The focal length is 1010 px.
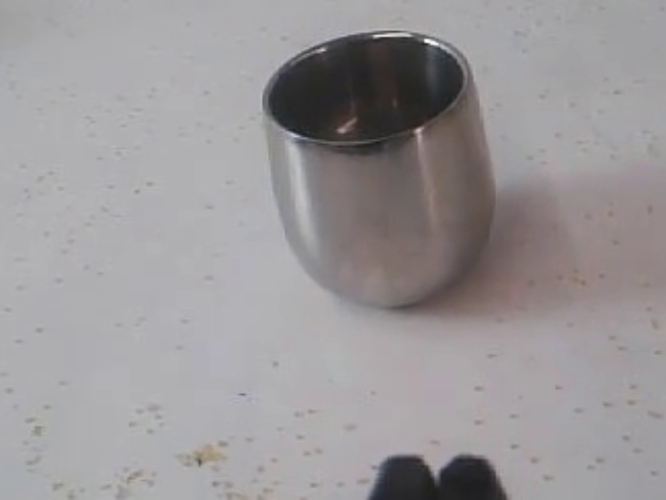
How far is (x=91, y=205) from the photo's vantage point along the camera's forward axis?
0.431m

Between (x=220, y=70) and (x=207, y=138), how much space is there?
0.060 m

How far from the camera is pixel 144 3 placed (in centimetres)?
57.5

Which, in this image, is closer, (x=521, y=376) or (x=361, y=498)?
(x=361, y=498)

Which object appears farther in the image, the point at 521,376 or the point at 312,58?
the point at 312,58

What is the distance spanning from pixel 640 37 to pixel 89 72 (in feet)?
0.889

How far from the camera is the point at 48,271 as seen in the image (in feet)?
1.320

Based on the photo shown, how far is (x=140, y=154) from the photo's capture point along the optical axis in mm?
455

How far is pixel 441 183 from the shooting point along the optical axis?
0.316 meters

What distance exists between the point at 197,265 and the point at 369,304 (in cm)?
7.4

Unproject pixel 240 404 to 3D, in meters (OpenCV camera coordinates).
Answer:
(-0.030, 0.050, 0.331)

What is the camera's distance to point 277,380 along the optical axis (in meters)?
0.337

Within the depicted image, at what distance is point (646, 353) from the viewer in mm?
315

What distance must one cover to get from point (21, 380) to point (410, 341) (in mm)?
135

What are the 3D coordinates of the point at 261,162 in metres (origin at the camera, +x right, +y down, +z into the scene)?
(-0.030, -0.037, 0.433)

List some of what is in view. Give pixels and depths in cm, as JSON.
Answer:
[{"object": "steel cup", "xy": [380, 169], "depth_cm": 30.5}]

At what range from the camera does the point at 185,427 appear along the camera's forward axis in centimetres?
32.9

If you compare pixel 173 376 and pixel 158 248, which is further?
pixel 158 248
